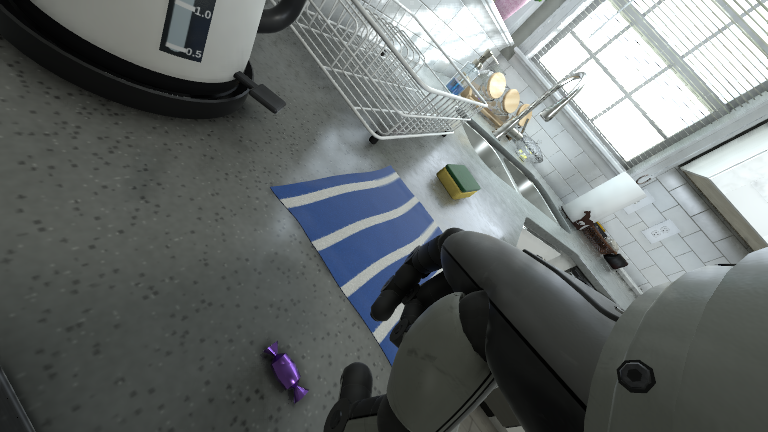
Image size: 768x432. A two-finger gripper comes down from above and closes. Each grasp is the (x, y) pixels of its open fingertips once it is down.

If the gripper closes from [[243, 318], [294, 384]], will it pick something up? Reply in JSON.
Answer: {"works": false, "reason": "finger_hits_object"}

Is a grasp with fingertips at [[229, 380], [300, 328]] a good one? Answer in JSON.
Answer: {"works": true}

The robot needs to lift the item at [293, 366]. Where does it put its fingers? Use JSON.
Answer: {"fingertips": [[258, 392], [304, 356]]}

